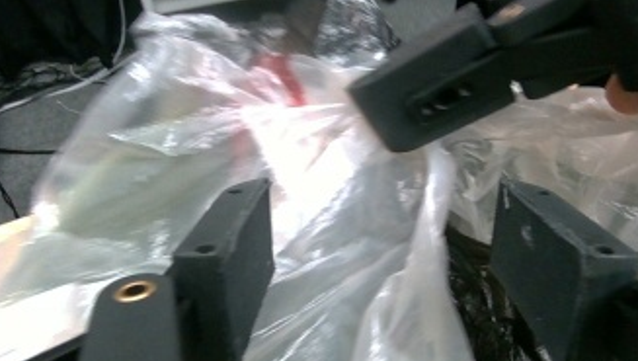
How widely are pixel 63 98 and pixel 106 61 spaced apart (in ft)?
0.78

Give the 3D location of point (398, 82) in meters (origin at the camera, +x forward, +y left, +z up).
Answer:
(0.105, -0.020, 0.024)

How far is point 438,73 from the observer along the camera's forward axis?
0.10 m

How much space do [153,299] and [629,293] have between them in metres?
0.07

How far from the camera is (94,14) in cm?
167.3

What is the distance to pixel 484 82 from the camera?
3.78 inches

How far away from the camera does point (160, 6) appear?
161.3 cm

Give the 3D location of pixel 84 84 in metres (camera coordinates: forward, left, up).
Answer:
(1.723, 0.927, 0.380)

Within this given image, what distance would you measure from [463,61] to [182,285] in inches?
3.00

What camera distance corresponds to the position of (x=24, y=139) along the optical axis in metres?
1.49

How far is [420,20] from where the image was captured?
2071 mm

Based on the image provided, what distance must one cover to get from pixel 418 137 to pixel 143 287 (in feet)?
0.25

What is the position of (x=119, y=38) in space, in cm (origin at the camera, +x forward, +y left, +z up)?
(175.2, 80.3, 57.7)

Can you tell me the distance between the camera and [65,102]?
164.7 centimetres

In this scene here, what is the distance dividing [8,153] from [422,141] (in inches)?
66.83

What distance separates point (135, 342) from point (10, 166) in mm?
1653

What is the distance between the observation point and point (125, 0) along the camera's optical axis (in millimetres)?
1679

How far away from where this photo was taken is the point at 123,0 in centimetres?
167.8
